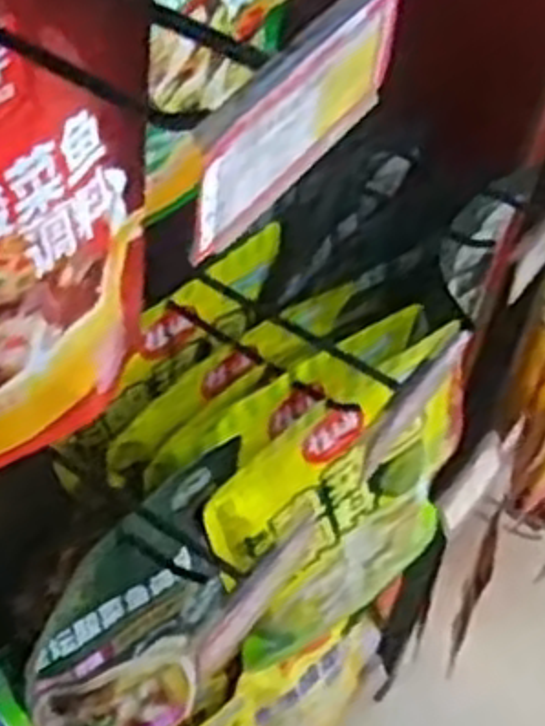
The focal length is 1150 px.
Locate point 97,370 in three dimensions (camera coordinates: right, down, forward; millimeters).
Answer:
(-88, 4, 574)

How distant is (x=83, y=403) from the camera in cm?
58.6

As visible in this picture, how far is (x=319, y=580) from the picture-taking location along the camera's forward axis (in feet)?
2.625

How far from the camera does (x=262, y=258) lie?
785mm

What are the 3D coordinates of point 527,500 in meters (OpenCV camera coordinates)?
(0.249, 0.136, 1.147)

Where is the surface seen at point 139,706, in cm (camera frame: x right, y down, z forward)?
(-9.0, 23.4, 76.4)

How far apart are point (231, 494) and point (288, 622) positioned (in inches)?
5.85

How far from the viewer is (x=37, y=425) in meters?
0.577

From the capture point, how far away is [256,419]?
70.5cm

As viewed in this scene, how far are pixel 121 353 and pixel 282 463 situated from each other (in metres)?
0.159

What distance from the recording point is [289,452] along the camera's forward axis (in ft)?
2.321

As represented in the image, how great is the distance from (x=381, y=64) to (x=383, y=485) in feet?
1.579

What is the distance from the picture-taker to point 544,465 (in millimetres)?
1105

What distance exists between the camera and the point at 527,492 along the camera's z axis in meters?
1.128

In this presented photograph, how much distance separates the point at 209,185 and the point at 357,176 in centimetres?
58.7

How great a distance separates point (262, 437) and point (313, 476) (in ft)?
0.173

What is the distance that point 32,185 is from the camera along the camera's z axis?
474 millimetres
